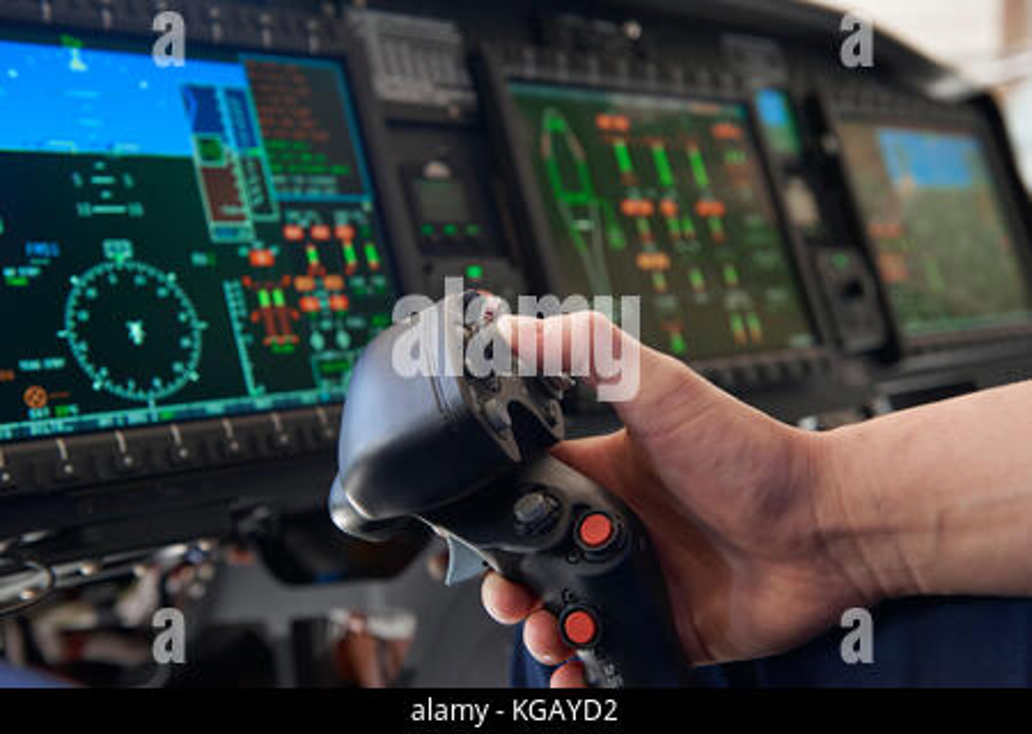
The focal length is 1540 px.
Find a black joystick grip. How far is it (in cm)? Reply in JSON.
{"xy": [501, 492], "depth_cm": 56.6}
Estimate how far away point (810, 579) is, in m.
0.63
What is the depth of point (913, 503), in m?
0.60
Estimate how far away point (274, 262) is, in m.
0.78
